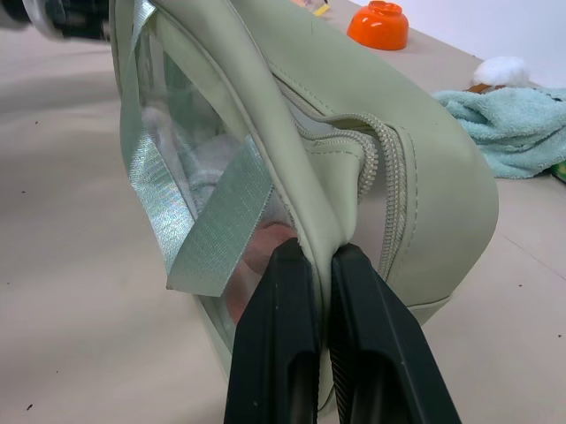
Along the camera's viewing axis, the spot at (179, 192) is 18.2cm out.
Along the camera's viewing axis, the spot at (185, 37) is 11.3cm out.
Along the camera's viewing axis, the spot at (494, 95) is 35.7cm out.
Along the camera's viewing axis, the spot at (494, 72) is 48.1cm out.
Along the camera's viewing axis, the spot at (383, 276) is 9.9cm out.
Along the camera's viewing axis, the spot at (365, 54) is 12.9cm out.
